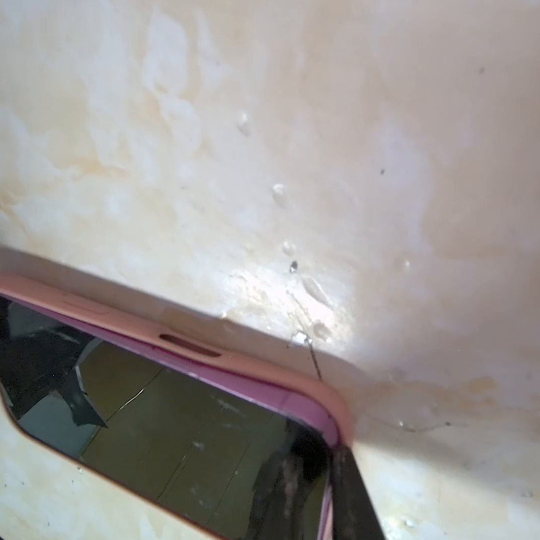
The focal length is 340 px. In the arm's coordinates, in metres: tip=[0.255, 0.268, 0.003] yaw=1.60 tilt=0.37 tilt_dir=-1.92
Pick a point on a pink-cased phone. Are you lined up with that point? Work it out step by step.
Pink-cased phone: at (288, 392)
Where the gripper would land: (312, 467)
Offset right in the picture ≈ -0.007 m
Offset up in the picture ≈ 0.019 m
Picture right, in the arm's axes = (cos(yaw), sin(yaw)) = (cos(1.60), sin(1.60)) = (-0.029, 1.000)
Picture up, in the arm's axes = (-sin(yaw), cos(yaw)) = (-1.000, -0.029)
Move = offset right × picture right + offset up × picture up = -0.007 × (-0.029, 1.000) + 0.019 × (-1.000, -0.029) = (-0.019, -0.008) m
Target = tip + move = (0.255, 0.268) + (-0.019, -0.008) = (0.236, 0.260) m
Length of the move = √((-0.019)² + (-0.008)²) = 0.021 m
Lined up (within 0.02 m)? 0.021 ≥ 0.02, so no
